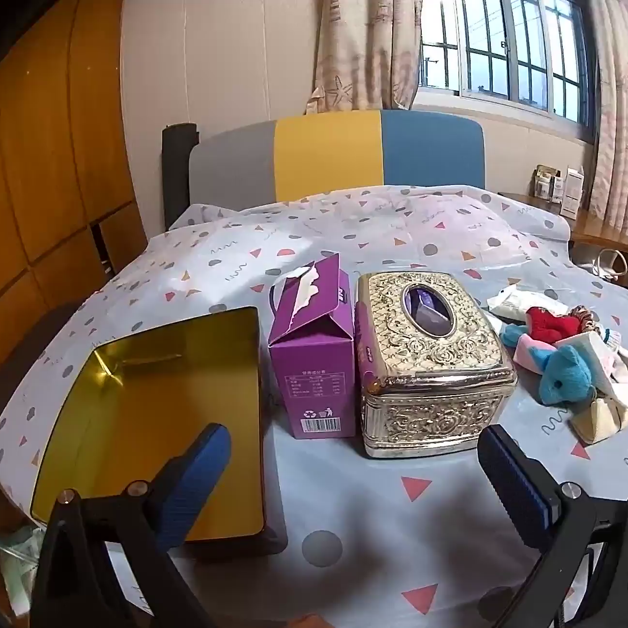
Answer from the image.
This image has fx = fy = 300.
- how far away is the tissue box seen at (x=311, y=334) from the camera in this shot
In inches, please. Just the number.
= 8.0
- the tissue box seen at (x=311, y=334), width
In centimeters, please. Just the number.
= 5.8
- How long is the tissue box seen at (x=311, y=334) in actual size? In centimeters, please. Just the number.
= 15.2
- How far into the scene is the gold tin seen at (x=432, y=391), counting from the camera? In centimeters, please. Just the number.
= 19.5
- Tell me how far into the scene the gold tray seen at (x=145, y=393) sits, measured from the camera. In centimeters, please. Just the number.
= 31.3
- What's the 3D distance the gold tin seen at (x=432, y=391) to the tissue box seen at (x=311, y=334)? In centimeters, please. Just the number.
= 9.2
